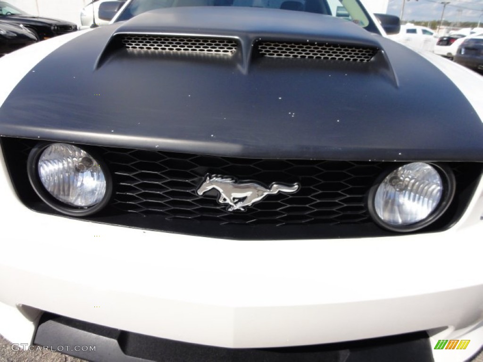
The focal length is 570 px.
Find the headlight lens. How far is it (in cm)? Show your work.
Pixel: (412, 197)
Opposite edges: (373, 215), (453, 177)
Apparent size = √((453 - 373)² + (215 - 177)²) = 89 px
Real size ≈ 19.9 cm
Distance = focal length × real size / apparent size = 570 × 19.9 / 89 = 127.4 cm
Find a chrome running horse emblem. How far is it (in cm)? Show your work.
Pixel: (241, 190)
Opposite edges: (197, 189), (295, 192)
Apparent size = √((295 - 197)² + (192 - 189)²) = 98 px
Real size ≈ 21.9 cm
Distance = focal length × real size / apparent size = 570 × 21.9 / 98 = 127.4 cm
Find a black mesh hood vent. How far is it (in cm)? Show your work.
Pixel: (317, 51)
Opposite edges: (258, 47), (375, 54)
Apparent size = √((375 - 258)² + (54 - 47)²) = 117 px
Real size ≈ 30.5 cm
Distance = focal length × real size / apparent size = 570 × 30.5 / 117 = 148.6 cm
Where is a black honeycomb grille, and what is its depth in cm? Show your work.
Pixel: (270, 218)
Opposite edges: (13, 181), (466, 204)
Apparent size = √((466 - 13)² + (204 - 181)²) = 454 px
Real size ≈ 104.6 cm
Distance = focal length × real size / apparent size = 570 × 104.6 / 454 = 131.3 cm
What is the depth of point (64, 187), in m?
1.307
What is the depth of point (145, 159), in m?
1.308
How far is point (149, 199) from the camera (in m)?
1.342
